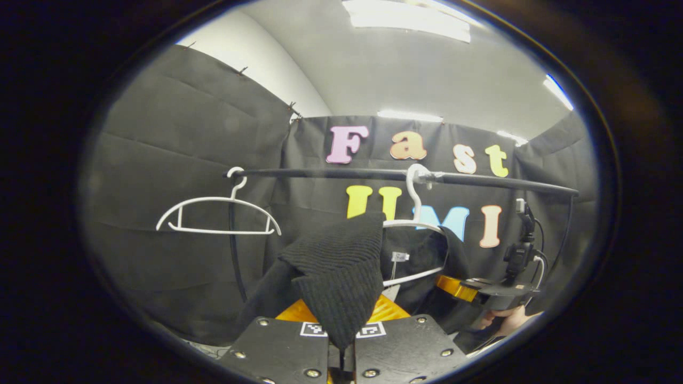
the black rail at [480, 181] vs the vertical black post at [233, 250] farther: the vertical black post
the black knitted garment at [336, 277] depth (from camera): 0.079 m
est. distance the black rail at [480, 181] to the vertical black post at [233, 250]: 0.619 m
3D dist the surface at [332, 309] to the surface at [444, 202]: 0.889 m
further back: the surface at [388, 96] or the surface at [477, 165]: the surface at [388, 96]
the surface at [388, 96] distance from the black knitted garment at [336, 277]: 2.601 m
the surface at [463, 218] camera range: 0.703 m
